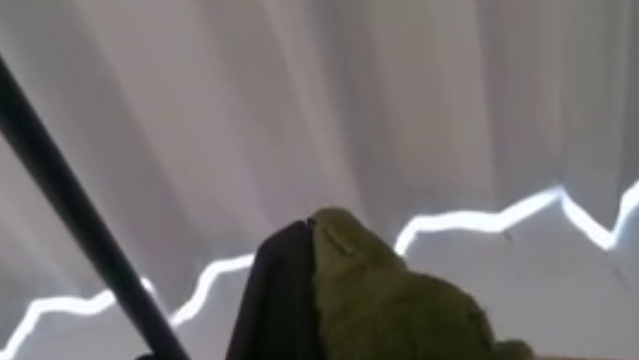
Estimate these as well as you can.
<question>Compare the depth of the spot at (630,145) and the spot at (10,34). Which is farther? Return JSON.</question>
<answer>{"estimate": "spot at (630,145)"}</answer>
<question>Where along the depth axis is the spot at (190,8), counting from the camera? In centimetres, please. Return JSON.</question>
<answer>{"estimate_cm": 111.4}</answer>
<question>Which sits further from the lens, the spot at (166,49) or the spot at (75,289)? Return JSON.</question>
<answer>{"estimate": "spot at (75,289)"}</answer>
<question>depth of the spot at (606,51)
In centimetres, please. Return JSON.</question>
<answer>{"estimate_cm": 118.7}</answer>
